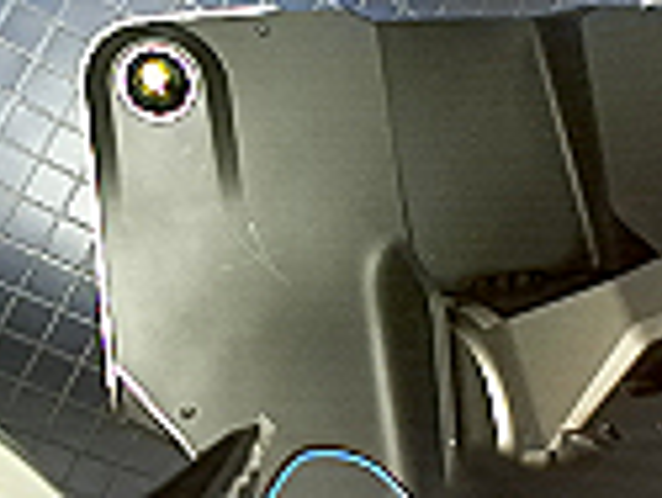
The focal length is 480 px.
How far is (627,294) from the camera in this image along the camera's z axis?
0.220 m

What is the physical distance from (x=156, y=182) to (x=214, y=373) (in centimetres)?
14.1

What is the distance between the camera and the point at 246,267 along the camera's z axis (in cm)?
34.3

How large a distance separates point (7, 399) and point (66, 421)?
0.073m

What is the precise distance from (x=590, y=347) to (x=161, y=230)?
27.4 centimetres

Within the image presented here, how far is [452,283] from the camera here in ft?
1.314

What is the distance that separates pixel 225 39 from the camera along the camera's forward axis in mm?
358

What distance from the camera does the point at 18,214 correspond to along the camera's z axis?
570 mm

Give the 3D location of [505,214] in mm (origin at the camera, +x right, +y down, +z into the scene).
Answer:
(154, -30, 421)

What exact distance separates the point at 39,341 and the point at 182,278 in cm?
36.9

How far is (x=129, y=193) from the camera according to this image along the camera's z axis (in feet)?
1.079

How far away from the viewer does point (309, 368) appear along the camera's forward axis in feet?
1.136

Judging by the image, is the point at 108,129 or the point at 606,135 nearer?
the point at 108,129

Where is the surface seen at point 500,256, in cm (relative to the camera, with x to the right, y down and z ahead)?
(14.7, 0.7, 41.5)

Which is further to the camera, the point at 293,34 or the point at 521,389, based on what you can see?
the point at 293,34

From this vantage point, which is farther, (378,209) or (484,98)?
(484,98)

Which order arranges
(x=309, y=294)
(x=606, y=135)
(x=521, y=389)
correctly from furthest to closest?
(x=606, y=135), (x=309, y=294), (x=521, y=389)

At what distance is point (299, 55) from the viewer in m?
0.370

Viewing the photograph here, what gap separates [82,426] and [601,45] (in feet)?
2.331

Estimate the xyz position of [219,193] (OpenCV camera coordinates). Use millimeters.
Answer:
(-81, -40, 344)

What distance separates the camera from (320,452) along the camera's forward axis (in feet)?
1.117

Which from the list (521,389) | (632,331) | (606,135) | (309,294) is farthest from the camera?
(606,135)

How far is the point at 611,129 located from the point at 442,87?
15.2cm
